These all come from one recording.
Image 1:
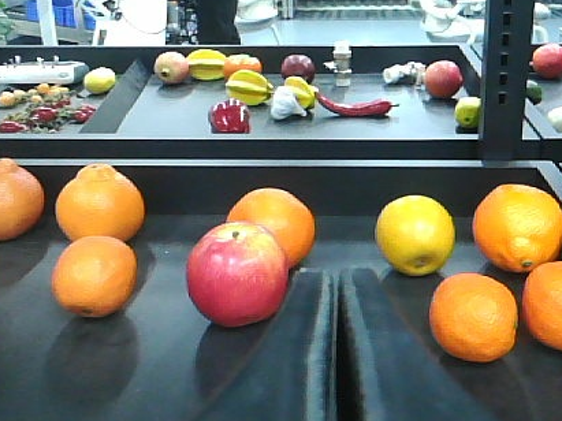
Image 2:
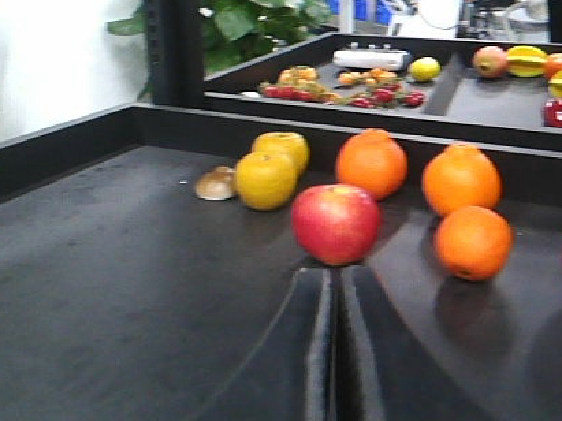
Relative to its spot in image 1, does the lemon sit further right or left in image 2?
left

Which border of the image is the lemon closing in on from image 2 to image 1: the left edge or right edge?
right edge

